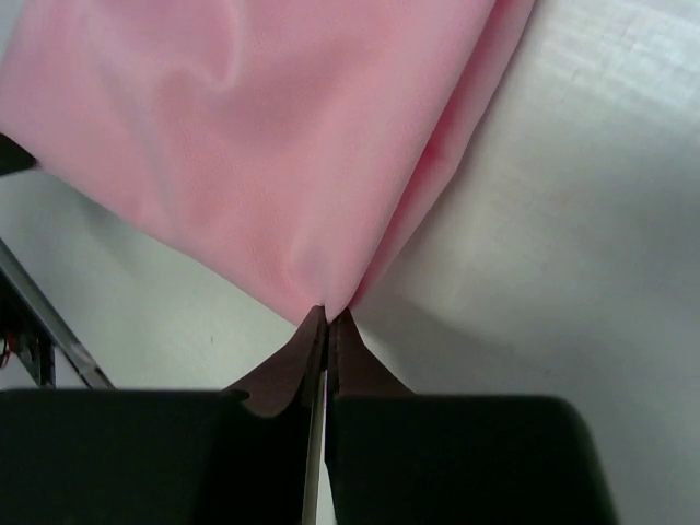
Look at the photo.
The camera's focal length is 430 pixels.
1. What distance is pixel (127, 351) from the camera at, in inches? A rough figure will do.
approx. 13in
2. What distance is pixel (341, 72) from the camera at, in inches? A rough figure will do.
approx. 6in
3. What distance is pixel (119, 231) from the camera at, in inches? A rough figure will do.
approx. 12in
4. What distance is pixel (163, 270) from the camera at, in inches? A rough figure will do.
approx. 11in
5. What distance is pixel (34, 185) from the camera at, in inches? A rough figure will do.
approx. 14in
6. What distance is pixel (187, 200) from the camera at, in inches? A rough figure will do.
approx. 7in
